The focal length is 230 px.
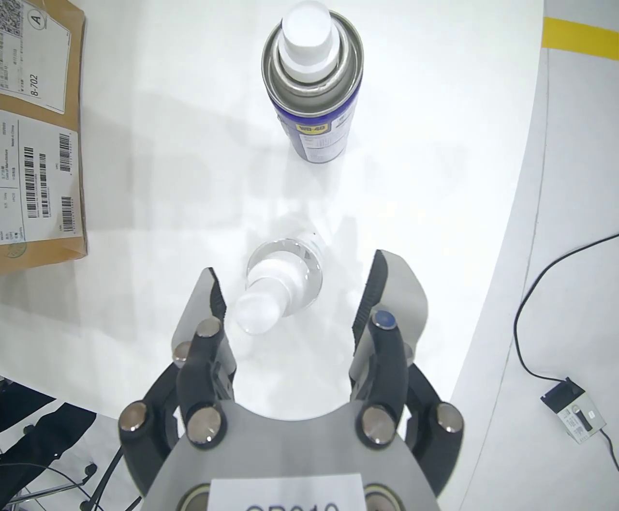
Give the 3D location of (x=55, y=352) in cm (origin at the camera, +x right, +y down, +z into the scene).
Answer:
(-31.2, 11.7, 27.7)

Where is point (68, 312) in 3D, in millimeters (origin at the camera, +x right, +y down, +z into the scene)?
(-273, 62, 260)

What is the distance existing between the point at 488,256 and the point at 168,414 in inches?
9.43

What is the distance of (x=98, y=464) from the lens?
1.20 m

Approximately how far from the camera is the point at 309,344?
232 mm

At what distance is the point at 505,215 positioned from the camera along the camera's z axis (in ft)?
0.61

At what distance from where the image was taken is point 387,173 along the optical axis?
0.19 metres

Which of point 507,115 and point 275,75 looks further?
point 507,115

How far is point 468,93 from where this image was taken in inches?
6.74

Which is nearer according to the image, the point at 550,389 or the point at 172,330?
the point at 172,330

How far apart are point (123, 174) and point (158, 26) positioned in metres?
0.14

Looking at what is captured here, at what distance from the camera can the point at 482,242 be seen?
0.19 meters

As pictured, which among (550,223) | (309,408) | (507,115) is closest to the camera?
(507,115)

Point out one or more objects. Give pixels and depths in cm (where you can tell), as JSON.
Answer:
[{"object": "blue spray can", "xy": [313, 82], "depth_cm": 9.0}, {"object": "small clear bottle", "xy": [280, 285]}, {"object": "small power box", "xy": [572, 412]}]

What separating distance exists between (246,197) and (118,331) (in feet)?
0.69

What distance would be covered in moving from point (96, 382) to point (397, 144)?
0.42 metres

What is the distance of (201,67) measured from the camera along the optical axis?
7.42 inches

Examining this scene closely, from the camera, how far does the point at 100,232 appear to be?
0.23m
